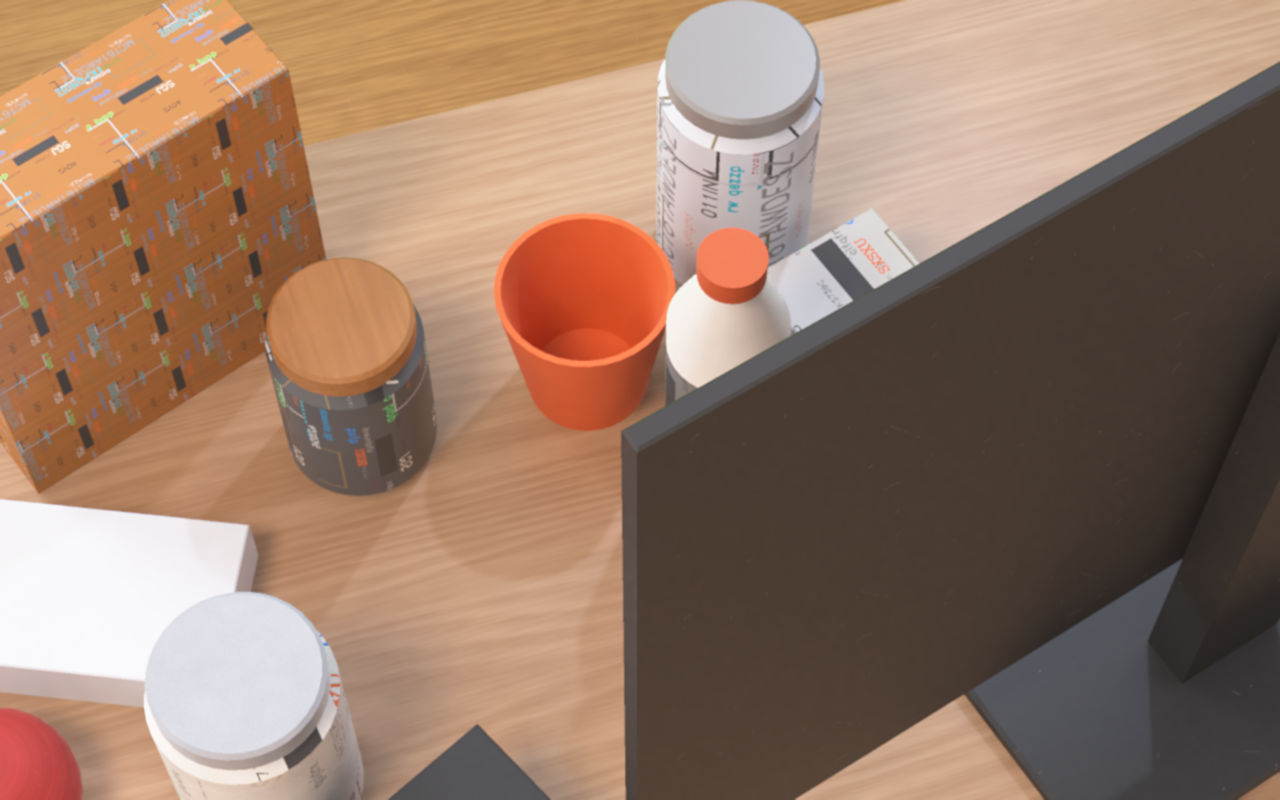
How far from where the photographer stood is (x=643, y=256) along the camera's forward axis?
1168 mm

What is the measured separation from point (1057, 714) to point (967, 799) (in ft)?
0.183

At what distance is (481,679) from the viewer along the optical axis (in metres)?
1.140

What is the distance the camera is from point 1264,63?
1.312 meters

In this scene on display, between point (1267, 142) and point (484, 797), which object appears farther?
point (484, 797)

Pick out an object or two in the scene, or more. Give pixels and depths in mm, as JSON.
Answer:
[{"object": "jar", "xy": [351, 376], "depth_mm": 1093}]

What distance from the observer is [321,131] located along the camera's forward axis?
211.8 cm

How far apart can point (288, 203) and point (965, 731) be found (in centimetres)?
38.8

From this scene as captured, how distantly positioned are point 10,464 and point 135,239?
0.549 ft

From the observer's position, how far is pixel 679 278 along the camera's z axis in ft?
4.050

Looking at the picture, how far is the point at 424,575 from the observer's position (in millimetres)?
1166

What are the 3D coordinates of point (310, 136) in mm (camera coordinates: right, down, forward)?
(-277, -222, 2115)

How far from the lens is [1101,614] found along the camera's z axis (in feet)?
3.757

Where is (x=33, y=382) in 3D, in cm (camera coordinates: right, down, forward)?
(-26.9, -0.8, 111.6)

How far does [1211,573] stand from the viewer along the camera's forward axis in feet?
3.437

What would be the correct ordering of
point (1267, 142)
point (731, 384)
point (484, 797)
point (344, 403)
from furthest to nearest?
point (344, 403)
point (484, 797)
point (1267, 142)
point (731, 384)

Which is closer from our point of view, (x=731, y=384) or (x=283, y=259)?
(x=731, y=384)

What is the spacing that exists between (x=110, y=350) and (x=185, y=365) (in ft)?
0.184
